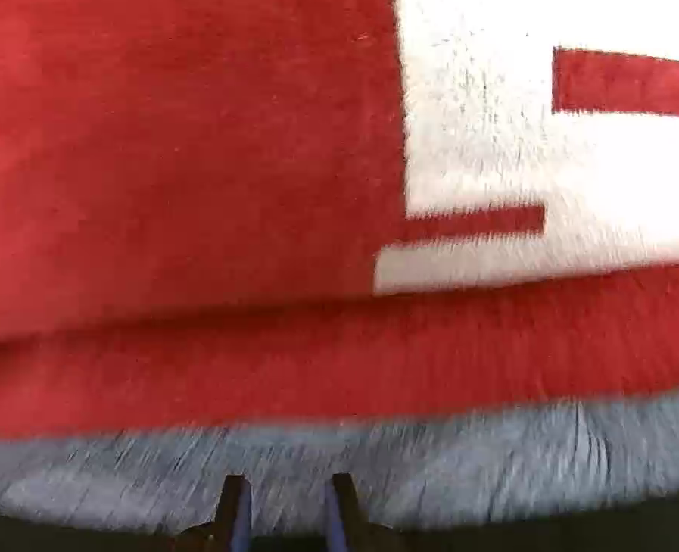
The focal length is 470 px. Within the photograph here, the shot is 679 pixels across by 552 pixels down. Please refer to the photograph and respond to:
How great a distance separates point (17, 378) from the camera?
21.9cm

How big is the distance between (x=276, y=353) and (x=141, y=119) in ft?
0.380

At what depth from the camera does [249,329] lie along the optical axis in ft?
0.675

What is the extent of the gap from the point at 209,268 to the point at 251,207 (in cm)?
2.8

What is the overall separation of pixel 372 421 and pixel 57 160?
14.8 cm

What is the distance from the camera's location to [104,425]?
0.641 feet

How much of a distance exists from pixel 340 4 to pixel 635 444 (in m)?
0.179

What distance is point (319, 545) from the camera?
141 mm

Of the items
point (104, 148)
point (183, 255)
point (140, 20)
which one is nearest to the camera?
point (140, 20)

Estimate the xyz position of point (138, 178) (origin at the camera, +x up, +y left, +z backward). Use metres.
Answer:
(0.032, 0.059, -0.130)

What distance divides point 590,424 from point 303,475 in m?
0.116

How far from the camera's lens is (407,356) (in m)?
0.188

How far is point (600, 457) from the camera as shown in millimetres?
148

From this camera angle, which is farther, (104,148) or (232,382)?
(232,382)

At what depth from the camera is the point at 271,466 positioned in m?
0.167

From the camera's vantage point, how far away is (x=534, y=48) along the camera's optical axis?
10.9 centimetres

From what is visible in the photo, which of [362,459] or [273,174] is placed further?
[362,459]

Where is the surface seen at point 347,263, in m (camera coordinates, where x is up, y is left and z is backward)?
(0.004, -0.003, -0.153)

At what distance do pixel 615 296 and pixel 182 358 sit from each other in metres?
0.204

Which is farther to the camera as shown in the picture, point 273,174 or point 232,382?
point 232,382

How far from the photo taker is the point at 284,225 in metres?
0.143

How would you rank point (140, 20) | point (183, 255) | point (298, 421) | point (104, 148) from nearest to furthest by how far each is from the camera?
point (140, 20)
point (104, 148)
point (183, 255)
point (298, 421)

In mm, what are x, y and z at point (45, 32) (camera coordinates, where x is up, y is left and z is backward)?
(73, 77, -98)
